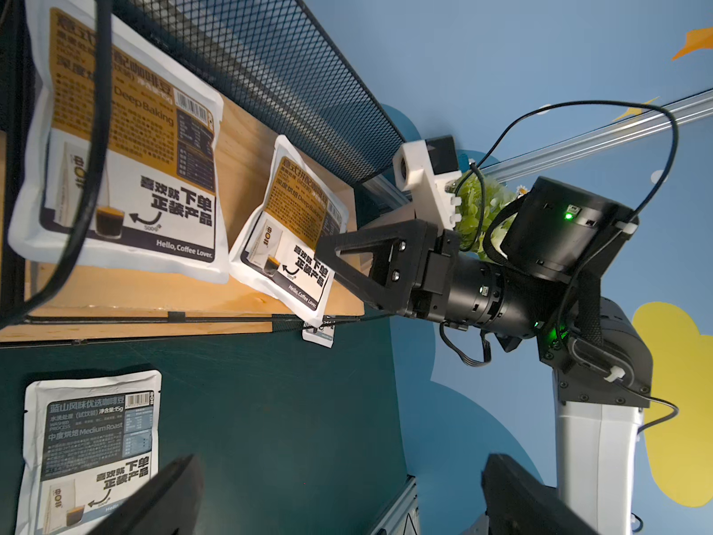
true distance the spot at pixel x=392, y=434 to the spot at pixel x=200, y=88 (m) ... 0.75
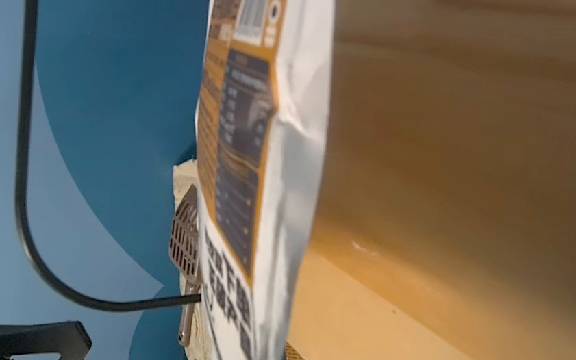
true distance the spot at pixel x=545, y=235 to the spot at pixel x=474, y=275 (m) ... 0.02
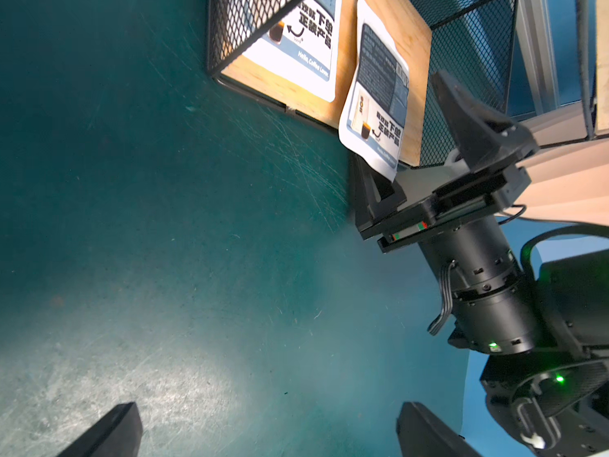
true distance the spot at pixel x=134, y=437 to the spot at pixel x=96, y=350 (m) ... 0.09
